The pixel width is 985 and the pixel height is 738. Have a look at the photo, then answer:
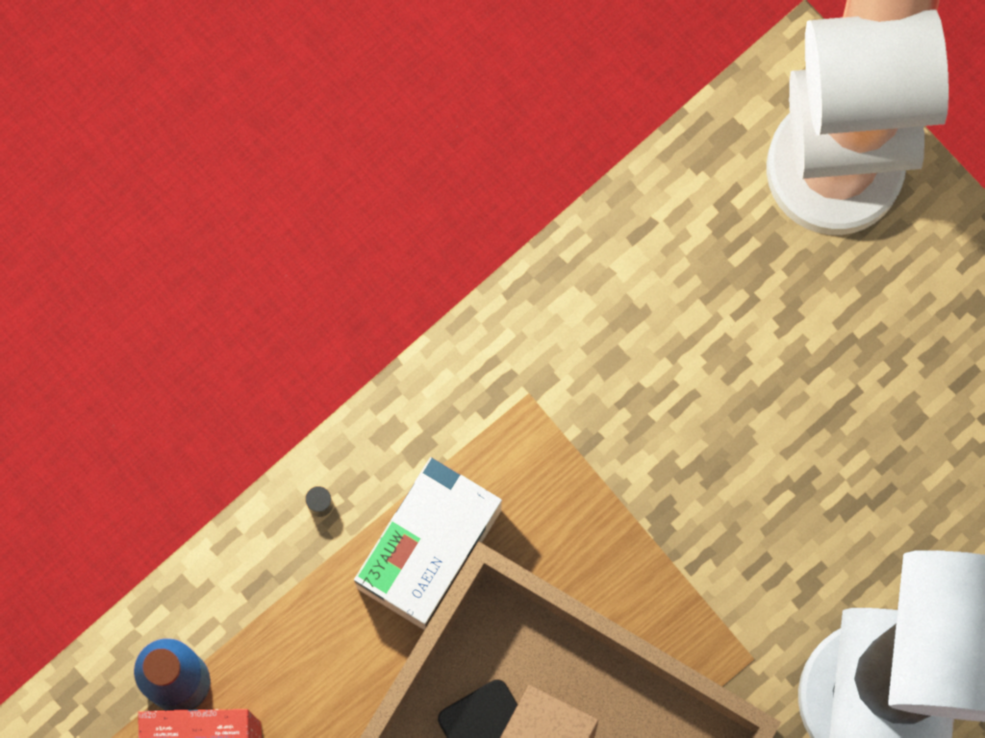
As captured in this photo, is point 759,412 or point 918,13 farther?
point 759,412

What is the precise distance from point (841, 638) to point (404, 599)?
38.1 centimetres

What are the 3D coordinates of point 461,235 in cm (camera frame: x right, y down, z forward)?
(-3.5, -15.0, 386.0)

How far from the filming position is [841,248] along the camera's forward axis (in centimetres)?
305.8

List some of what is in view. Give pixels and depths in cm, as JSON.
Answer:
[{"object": "bottle", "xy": [171, 675], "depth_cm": 283.1}]

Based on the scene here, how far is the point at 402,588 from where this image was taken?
9.630 ft

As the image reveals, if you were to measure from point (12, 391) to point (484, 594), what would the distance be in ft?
3.272

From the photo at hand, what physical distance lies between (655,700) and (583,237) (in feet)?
1.367

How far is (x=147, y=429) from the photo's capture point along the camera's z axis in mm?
3824

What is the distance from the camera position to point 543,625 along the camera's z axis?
299.9cm

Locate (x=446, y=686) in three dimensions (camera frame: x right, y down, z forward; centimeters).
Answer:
(-4.0, 27.7, 299.0)

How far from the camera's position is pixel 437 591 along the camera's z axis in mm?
2935

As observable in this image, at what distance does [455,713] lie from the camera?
2.978m

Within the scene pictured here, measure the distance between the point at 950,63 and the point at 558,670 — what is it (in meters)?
1.182

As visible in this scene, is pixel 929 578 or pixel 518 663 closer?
pixel 929 578

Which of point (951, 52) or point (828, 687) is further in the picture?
point (951, 52)

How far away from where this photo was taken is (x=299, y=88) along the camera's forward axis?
3889mm

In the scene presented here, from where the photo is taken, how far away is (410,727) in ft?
9.790
